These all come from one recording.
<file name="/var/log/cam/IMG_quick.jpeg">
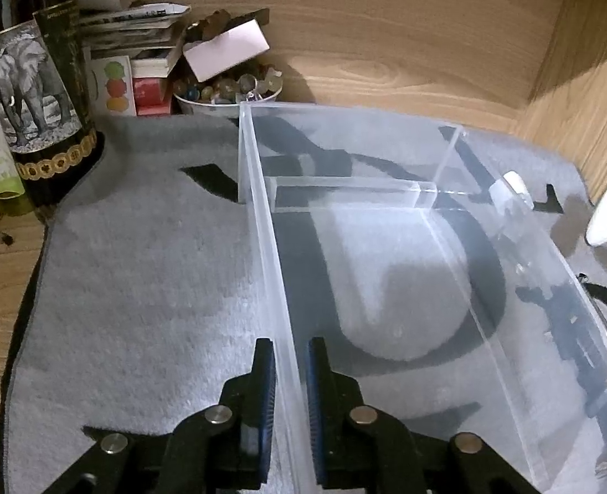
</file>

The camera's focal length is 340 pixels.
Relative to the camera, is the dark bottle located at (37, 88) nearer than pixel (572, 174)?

yep

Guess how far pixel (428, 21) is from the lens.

about 0.332 meters

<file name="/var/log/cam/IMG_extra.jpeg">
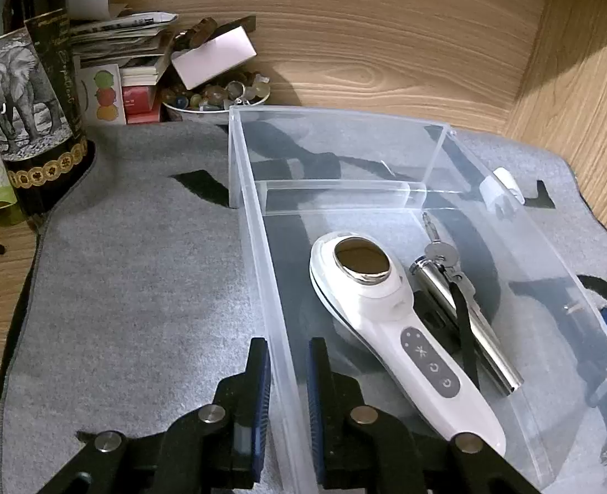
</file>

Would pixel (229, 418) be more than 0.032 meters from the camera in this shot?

yep

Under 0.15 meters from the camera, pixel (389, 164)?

nope

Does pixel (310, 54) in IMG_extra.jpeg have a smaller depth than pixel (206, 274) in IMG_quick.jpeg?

nope

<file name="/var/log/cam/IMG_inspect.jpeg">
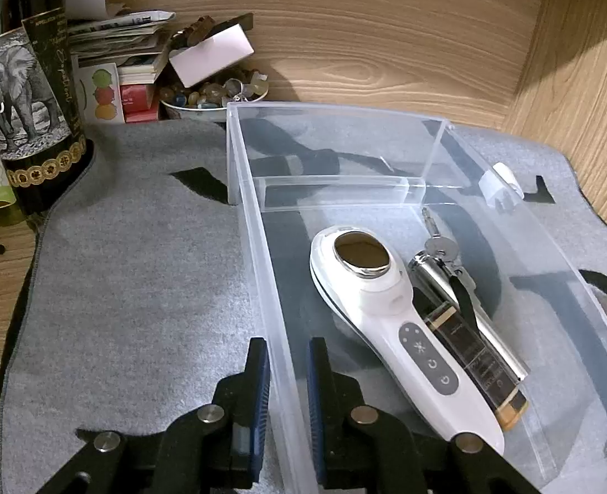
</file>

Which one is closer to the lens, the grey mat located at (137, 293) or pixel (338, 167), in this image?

the grey mat located at (137, 293)

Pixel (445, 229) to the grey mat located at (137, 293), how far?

about 0.226 meters

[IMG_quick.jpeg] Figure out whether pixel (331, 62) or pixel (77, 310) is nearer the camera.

pixel (77, 310)

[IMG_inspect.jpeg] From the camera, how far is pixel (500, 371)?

about 0.149 meters

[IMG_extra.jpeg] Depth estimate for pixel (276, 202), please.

about 0.244 meters

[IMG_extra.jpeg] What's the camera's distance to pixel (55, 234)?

about 0.186 meters

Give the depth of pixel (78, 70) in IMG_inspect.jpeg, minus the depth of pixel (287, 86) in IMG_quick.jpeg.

-0.172 meters

